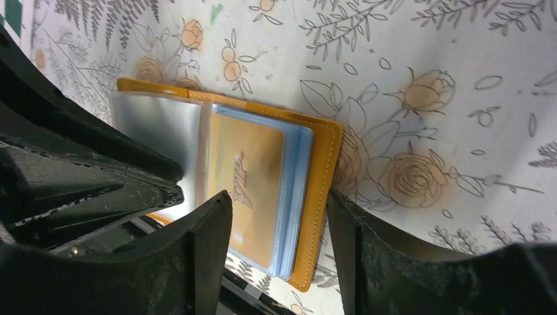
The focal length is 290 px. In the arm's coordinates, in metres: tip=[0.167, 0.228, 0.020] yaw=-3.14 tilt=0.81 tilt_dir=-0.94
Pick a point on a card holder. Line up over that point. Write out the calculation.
Card holder: at (326, 128)
Spot straight below the gripper: (285, 192)
Gap right in the picture: about 0.020 m
Gap up in the picture: about 0.035 m
Picture right, in the arm's axes = (cos(yaw), sin(yaw)) = (cos(-3.14), sin(-3.14)) = (-1.000, -0.002)
Picture up, in the arm's axes = (-sin(yaw), cos(yaw)) = (0.002, -1.000)
Move = gap right * picture right + gap up * picture up = 0.020 * (-1.000, -0.002) + 0.035 * (0.002, -1.000) = (-0.020, -0.035) m
Target = tip + move = (0.167, 0.228) + (-0.020, -0.035) = (0.147, 0.193) m
Length of the move = sqrt((-0.020)^2 + (-0.035)^2) = 0.040 m
Lined up before moving (within 0.02 m)? 0.040 >= 0.02, so no
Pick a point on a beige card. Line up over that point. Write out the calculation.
Beige card: at (246, 146)
Spot straight below the gripper: (285, 192)
Gap right in the picture: about -0.026 m
Gap up in the picture: about 0.023 m
Picture right, in the arm's axes = (cos(yaw), sin(yaw)) = (cos(-3.14), sin(-3.14)) = (-1.000, -0.002)
Picture up, in the arm's axes = (-sin(yaw), cos(yaw)) = (0.002, -1.000)
Move = gap right * picture right + gap up * picture up = -0.026 * (-1.000, -0.002) + 0.023 * (0.002, -1.000) = (0.026, -0.023) m
Target = tip + move = (0.167, 0.228) + (0.026, -0.023) = (0.193, 0.205) m
Length of the move = sqrt(0.026^2 + (-0.023)^2) = 0.035 m
Lined up before moving (within 0.02 m)? 0.035 >= 0.02, so no
